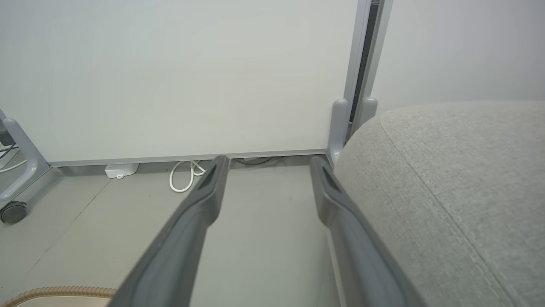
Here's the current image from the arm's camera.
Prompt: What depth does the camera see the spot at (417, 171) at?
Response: Approximately 18.2 cm.

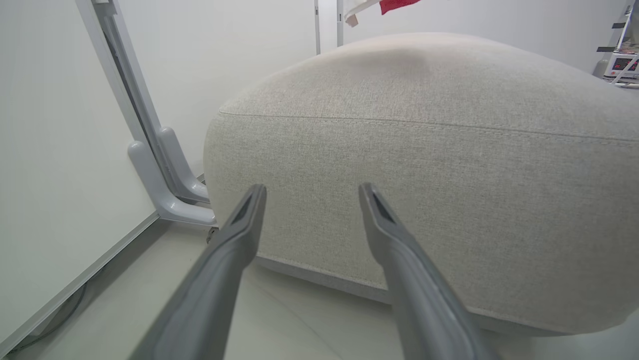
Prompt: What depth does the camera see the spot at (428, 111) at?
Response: Approximately 23.5 cm.

